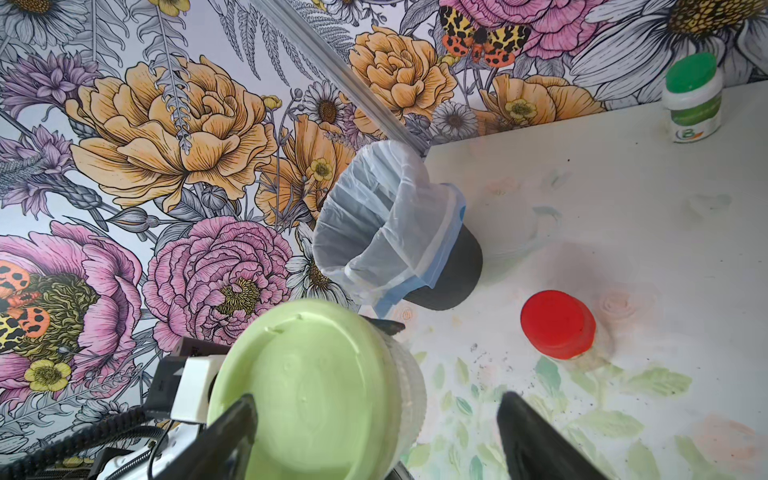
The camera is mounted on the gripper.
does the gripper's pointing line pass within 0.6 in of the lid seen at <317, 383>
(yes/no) no
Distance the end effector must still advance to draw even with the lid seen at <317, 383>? About 14 mm along the axis.
